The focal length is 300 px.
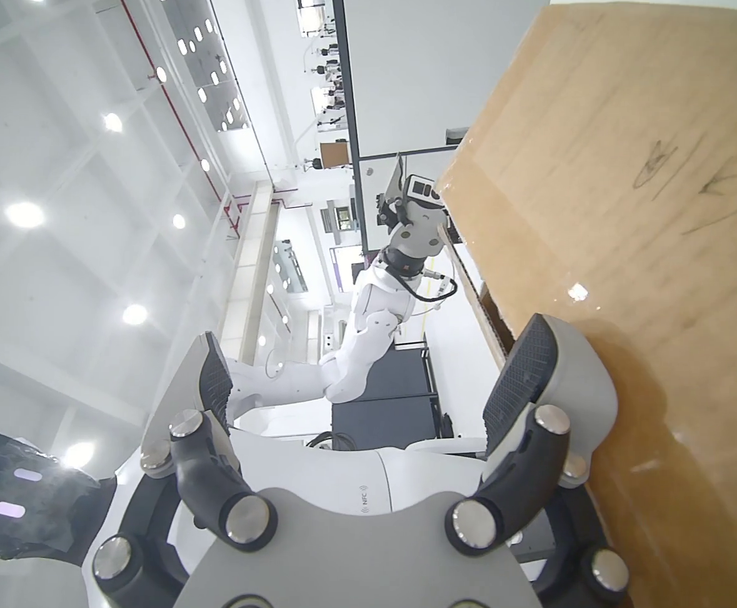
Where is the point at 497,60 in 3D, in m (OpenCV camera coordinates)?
(0.289, -0.541, 0.640)

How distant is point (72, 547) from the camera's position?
392 millimetres

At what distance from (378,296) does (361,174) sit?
1.567ft

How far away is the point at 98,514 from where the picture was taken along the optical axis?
1.327ft

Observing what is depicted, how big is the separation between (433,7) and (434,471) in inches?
33.32

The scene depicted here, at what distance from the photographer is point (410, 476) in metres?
0.471

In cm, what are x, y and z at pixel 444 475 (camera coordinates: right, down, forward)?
(11.6, 26.2, 46.5)

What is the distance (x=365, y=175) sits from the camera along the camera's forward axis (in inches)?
32.02

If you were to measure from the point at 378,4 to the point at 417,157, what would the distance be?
13.32 inches

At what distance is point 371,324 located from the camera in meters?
0.520

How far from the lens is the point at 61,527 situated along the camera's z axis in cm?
39.2

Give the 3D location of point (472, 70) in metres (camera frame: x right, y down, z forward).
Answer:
(0.236, -0.524, 0.653)

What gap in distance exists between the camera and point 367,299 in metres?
0.486

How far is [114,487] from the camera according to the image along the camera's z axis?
1.383ft

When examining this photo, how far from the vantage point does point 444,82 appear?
0.666 meters
